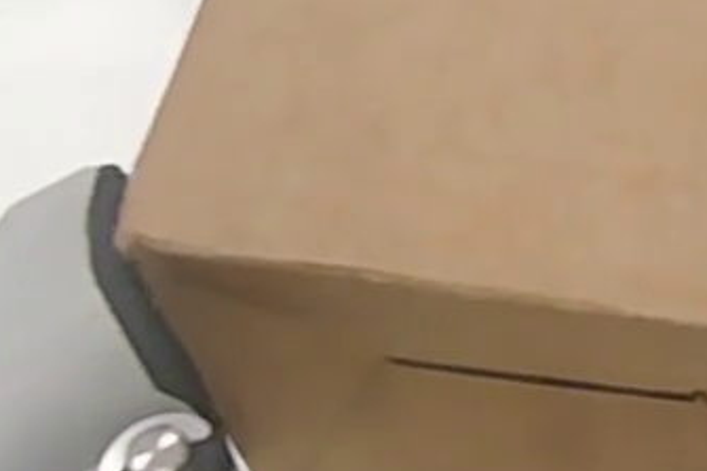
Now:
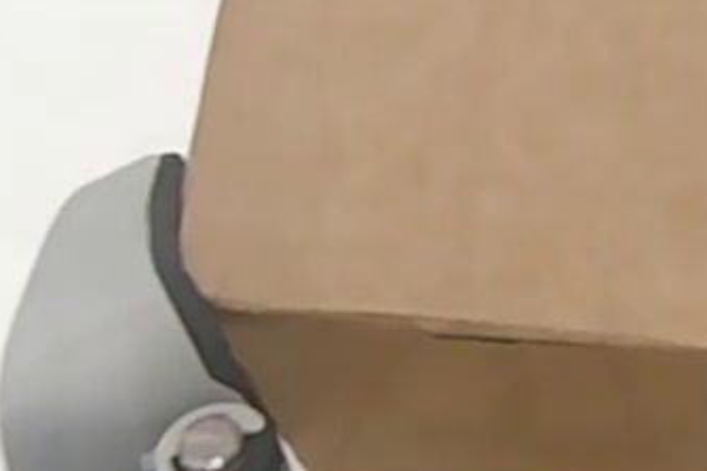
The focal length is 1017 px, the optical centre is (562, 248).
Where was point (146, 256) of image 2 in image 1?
moved
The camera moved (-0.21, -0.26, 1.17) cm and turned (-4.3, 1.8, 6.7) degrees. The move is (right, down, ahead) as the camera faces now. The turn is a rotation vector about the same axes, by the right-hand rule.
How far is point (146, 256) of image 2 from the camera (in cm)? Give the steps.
In image 1: it moved, so can't triangulate
Depth ≈ 9.8 cm
